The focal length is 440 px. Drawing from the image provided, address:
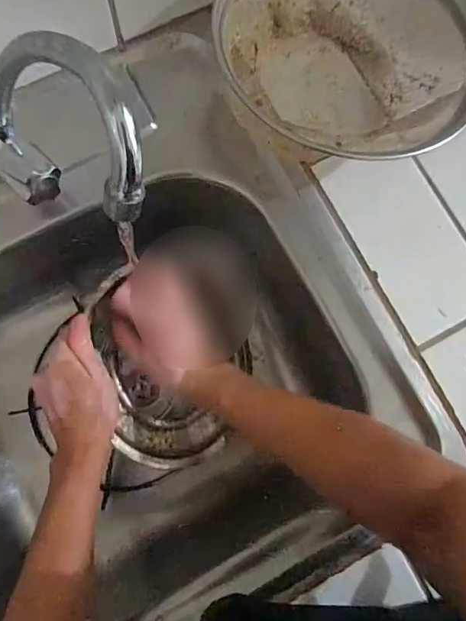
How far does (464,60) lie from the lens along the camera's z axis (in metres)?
0.407

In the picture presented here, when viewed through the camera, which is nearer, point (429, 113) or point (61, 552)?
point (61, 552)

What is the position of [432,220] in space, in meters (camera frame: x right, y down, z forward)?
(0.193, -0.088, 0.438)

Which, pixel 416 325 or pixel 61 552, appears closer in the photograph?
pixel 61 552

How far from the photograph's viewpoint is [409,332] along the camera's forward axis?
1.367 feet

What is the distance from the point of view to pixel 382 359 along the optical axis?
1.381 ft

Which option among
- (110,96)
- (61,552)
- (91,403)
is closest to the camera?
(110,96)

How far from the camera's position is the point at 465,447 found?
0.405 m

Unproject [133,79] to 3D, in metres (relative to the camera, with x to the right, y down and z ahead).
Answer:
(-0.098, -0.227, 0.429)

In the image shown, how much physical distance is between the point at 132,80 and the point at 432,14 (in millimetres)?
291

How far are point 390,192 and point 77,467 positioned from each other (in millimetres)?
372

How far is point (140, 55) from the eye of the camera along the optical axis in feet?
1.424

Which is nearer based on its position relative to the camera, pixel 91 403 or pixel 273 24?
pixel 91 403

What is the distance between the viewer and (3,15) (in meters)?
0.383

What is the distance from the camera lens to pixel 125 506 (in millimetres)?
513

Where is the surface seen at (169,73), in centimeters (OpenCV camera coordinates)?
(-6.3, -23.5, 43.5)

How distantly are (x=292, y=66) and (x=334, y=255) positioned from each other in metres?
0.195

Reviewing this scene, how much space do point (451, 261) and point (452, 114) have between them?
0.131 metres

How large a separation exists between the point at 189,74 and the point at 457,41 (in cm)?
25.0

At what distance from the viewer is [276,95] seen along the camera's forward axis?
0.436 metres

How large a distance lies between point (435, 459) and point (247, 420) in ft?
0.485

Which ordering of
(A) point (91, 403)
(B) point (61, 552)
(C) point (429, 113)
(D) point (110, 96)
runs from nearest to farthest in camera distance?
1. (D) point (110, 96)
2. (B) point (61, 552)
3. (A) point (91, 403)
4. (C) point (429, 113)

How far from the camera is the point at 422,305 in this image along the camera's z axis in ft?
1.399
